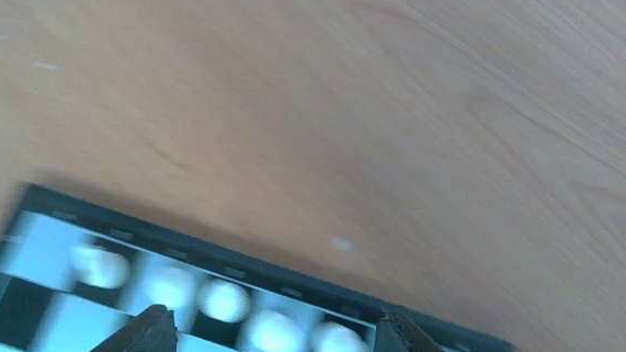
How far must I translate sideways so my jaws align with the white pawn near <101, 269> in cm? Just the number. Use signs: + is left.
9
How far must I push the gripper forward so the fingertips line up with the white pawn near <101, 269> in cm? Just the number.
10
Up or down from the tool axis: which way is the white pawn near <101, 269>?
down
